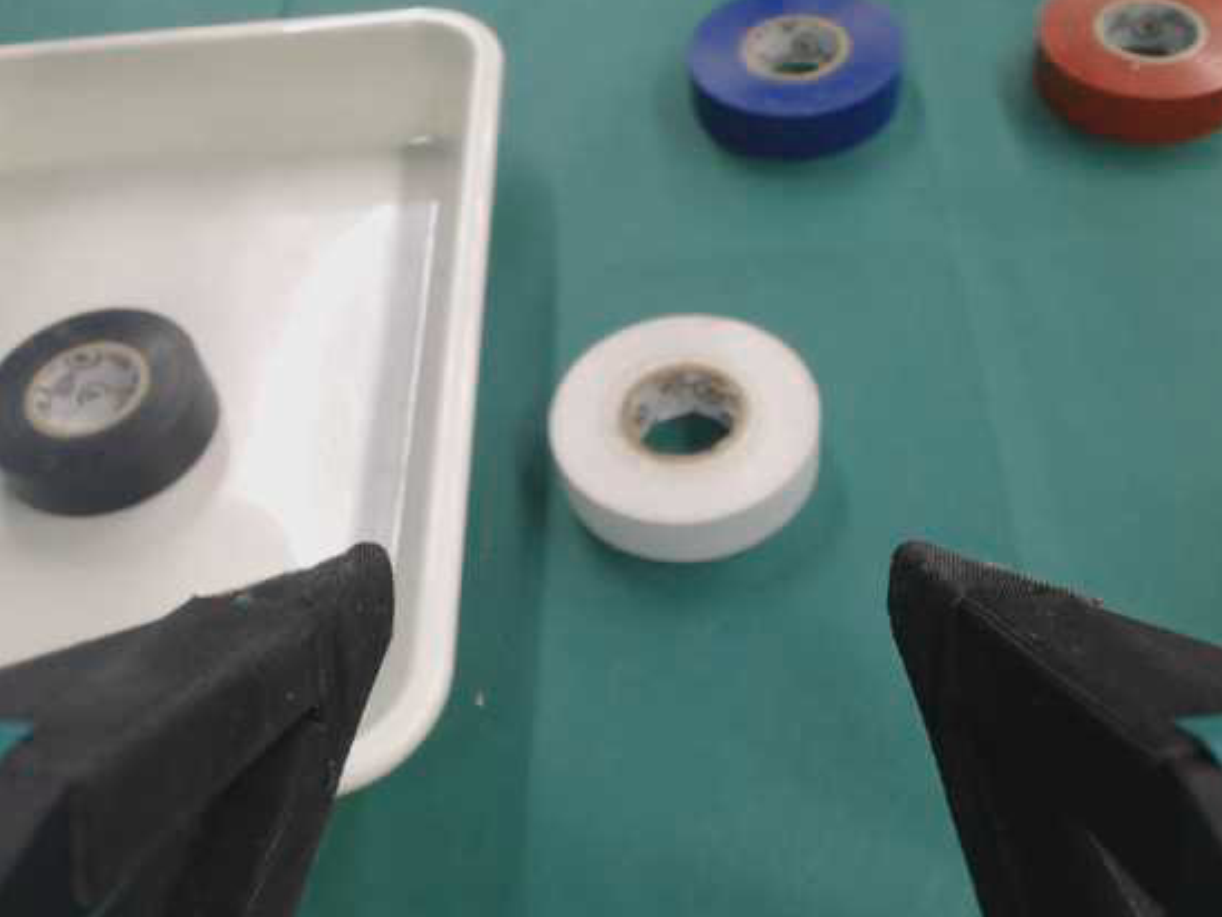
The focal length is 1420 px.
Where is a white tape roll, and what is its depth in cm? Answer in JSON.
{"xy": [667, 503], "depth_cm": 37.9}
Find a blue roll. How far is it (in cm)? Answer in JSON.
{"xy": [797, 70], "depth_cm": 49.5}
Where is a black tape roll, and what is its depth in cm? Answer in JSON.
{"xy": [97, 413], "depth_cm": 41.8}
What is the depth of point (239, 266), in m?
0.48
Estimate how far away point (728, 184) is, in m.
0.48
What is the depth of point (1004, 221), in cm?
45.7
